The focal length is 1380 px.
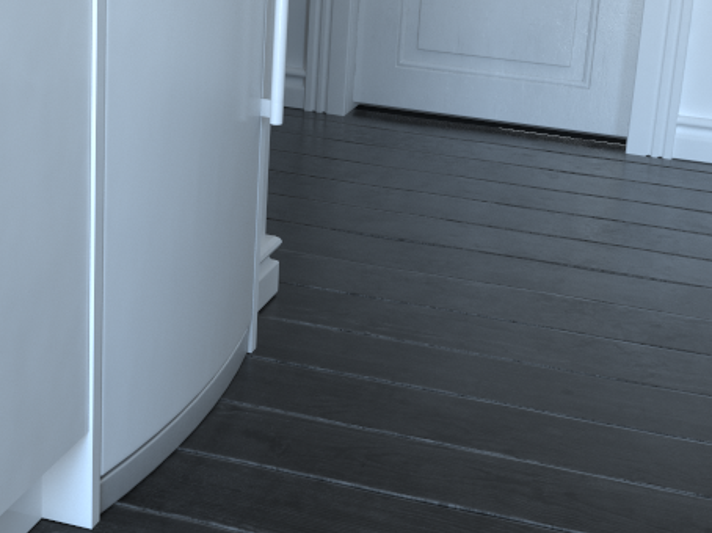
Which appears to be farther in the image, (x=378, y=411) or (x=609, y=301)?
(x=609, y=301)

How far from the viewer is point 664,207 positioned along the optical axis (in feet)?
10.9

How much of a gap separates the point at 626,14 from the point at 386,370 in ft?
5.66

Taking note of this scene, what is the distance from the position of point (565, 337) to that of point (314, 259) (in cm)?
57

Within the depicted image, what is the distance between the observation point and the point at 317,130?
3.77m

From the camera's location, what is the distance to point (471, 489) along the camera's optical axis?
2008 millimetres

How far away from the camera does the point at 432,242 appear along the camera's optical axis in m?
2.98

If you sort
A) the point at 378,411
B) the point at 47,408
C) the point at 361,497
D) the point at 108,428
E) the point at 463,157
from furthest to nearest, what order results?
the point at 463,157, the point at 378,411, the point at 361,497, the point at 108,428, the point at 47,408

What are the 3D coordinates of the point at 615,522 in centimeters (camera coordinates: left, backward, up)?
(-36, -195, -35)

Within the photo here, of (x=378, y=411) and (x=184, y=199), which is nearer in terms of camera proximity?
(x=184, y=199)

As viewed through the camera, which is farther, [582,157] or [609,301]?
[582,157]

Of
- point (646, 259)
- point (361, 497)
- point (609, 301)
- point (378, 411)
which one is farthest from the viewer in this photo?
point (646, 259)

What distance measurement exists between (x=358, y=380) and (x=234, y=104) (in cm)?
54

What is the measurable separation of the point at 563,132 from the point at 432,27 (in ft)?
1.64

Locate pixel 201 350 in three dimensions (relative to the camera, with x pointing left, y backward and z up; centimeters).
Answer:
(23, -207, -12)

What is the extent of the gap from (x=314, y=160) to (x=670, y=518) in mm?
1734

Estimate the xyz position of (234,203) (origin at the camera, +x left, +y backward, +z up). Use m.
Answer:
(0.19, -2.12, 0.10)

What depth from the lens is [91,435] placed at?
5.90 feet

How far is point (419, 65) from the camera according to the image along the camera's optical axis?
3909mm

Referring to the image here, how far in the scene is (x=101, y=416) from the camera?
1817 millimetres

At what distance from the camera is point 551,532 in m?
1.92

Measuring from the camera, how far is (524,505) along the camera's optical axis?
6.49 feet

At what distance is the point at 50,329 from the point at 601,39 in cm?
244
